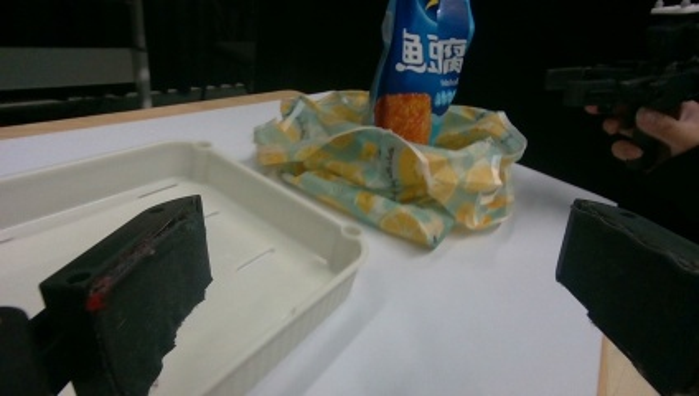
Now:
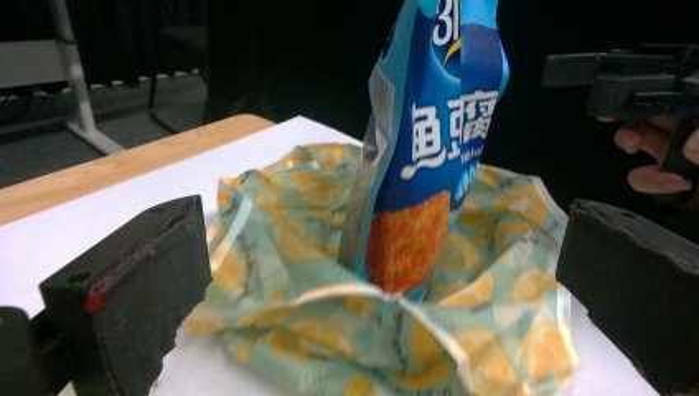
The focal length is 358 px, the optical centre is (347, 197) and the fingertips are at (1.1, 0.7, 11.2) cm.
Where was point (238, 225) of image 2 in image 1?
[296, 112]
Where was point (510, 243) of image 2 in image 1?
[474, 140]
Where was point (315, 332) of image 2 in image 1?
[340, 168]
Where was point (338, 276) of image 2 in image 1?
[356, 126]
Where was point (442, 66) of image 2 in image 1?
[424, 12]
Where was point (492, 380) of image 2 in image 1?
[443, 182]
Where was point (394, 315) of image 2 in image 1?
[388, 148]
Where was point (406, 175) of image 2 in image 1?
[398, 69]
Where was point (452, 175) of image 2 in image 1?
[431, 84]
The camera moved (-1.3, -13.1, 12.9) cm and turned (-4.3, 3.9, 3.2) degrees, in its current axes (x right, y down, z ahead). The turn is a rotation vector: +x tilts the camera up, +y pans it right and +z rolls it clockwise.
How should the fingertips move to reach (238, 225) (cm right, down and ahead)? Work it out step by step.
In image 1: (296, 112)
Lens distortion: small
Corrected for the turn = (296, 112) rotated by (4.3, -3.9, -3.2) degrees = (264, 86)
Parallax in y = 86 − 225 = -139 px
Pixels from centre = 86 − 197 = -111 px
Depth = (focal length × move down − pixels from centre × move ahead) / parallax = (358 × (-13.1) − (-111) × 12.9) / (-139) = (-4689.8 − (-1431.9)) / (-139) = -3257.9 / (-139) = 23.4 cm
Right of the camera = (x − centre x) × depth / focal length = (238 − 347) × 23.4 / 358 = -7.1 cm
Down from the camera = (y − centre y) × depth / focal length = (225 − 197) × 23.4 / 358 = 1.8 cm
From the fingertips = (right, down, depth) − fingertips = (-7.1, 1.8, 23.4) − (1.1, 0.7, 11.2) = (-8.2, 1.1, 12.2) cm
Is that point where the fingertips would close? no
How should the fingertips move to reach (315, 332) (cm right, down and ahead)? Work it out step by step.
In image 1: (340, 168)
Lens distortion: small
Corrected for the turn = (340, 168) rotated by (4.3, -3.9, -3.2) degrees = (313, 142)
Parallax in y = 142 − 332 = -190 px
Pixels from centre = 142 − 197 = -55 px
Depth = (focal length × move down − pixels from centre × move ahead) / parallax = (358 × (-13.1) − (-55) × 12.9) / (-190) = (-4689.8 − (-709.5)) / (-190) = -3980.3 / (-190) = 20.9 cm
Right of the camera = (x − centre x) × depth / focal length = (315 − 347) × 20.9 / 358 = -1.9 cm
Down from the camera = (y − centre y) × depth / focal length = (332 − 197) × 20.9 / 358 = 7.9 cm
From the fingertips = (right, down, depth) − fingertips = (-1.9, 7.9, 20.9) − (1.1, 0.7, 11.2) = (-3.0, 7.2, 9.7) cm
Is that point where the fingertips would close? no
